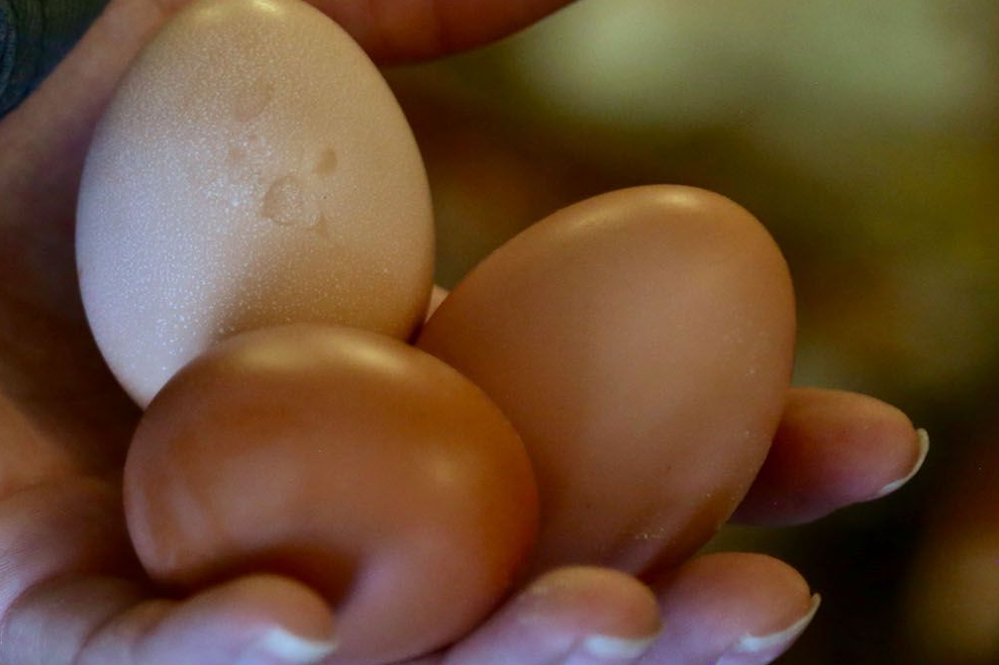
Can you see whether the egg @ (247, 189) or the brown egg @ (335, 483) is farther from the camera?
egg
Say how far the brown egg @ (335, 483) is from the egg @ (247, 189). Give it in centimetres.
5.6
How far does the spot at pixel (232, 490) lie from the point of view of this shot in centimetres?
18.9
how far between the spot at pixel (376, 411) and the spot at pixel (743, 290)
Give it in centimetres.
5.2
Estimate the true distance between the spot at pixel (232, 490) and the spot at pixel (747, 625). Give it in centimetres.
5.7
How far back from the lens is the spot at pixel (747, 625) in centimetres?
18.9
How far away does the spot at pixel (376, 411) sit from the point where this was shot in centimetres?
19.1
